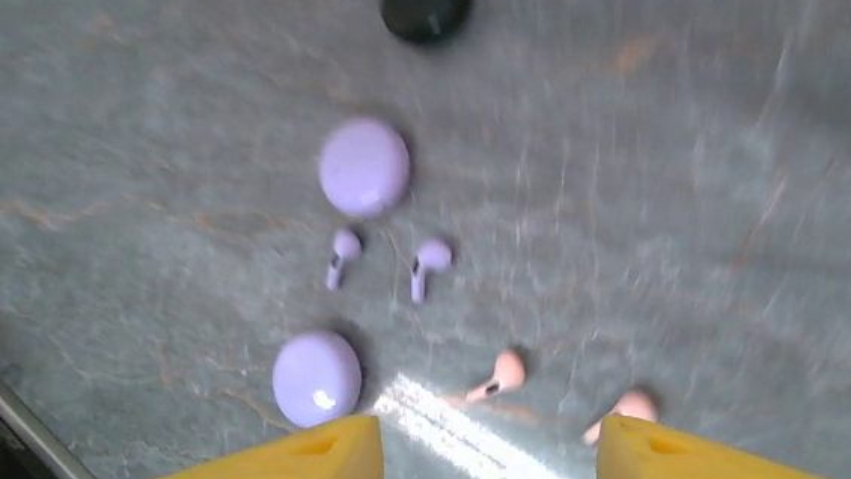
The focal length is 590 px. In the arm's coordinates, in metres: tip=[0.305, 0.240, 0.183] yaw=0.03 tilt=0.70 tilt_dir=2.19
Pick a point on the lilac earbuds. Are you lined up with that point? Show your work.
Lilac earbuds: pixel (428, 264)
Where the gripper would land, going straight down: (661, 344)
Offset right in the image ≈ -0.104 m
Offset up in the image ≈ 0.035 m
Image right, in the arm's axes = (cos(yaw), sin(yaw)) = (cos(0.03), sin(0.03)) = (1.000, 0.030)
Image up, in the arm's axes = (-sin(yaw), cos(yaw)) = (-0.030, 1.000)
Move = offset right × image right + offset up × image up = -0.104 × (1.000, 0.030) + 0.035 × (-0.030, 1.000) = (-0.105, 0.032) m
Goal = tip + move = (0.305, 0.240) + (-0.105, 0.032) = (0.200, 0.272) m
Distance to move = √((-0.105)² + 0.032²) = 0.110 m
Lined up (within 0.02 m)? 0.110 ≥ 0.02, so no
